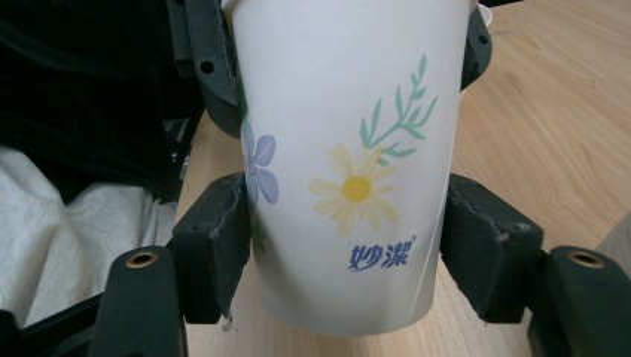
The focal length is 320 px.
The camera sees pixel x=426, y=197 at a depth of 8 cm.
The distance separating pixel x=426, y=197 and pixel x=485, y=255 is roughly 2 cm.
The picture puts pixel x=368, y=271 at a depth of 8 cm.
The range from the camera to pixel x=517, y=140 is 28 cm.
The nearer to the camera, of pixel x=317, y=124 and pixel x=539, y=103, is pixel x=317, y=124.
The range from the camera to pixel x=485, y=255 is 7 cm.
